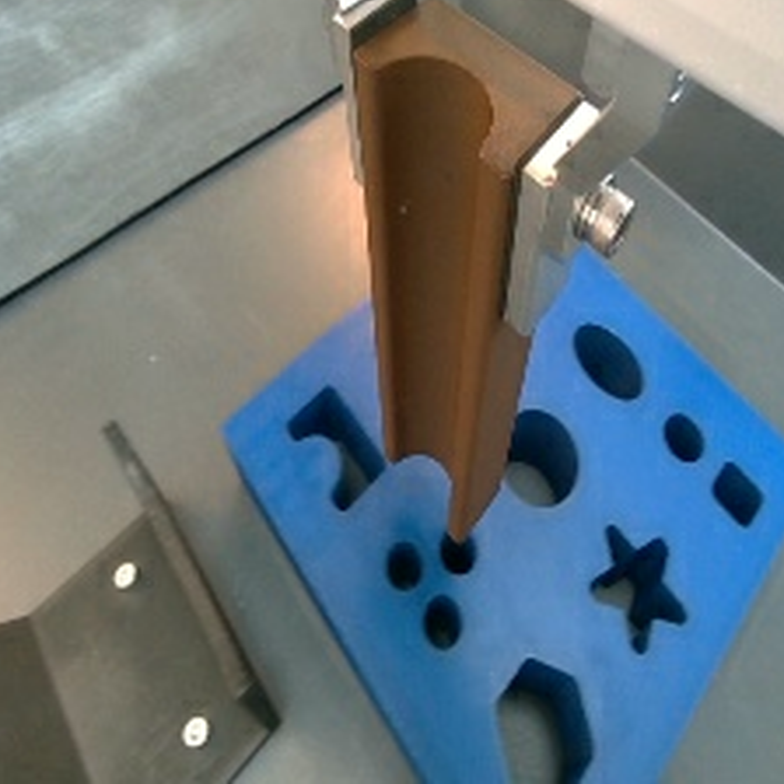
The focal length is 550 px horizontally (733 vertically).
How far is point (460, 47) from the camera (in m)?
0.123
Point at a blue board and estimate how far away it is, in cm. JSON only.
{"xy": [649, 481], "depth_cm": 28.4}
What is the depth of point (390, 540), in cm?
26.4
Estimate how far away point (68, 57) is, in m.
0.394
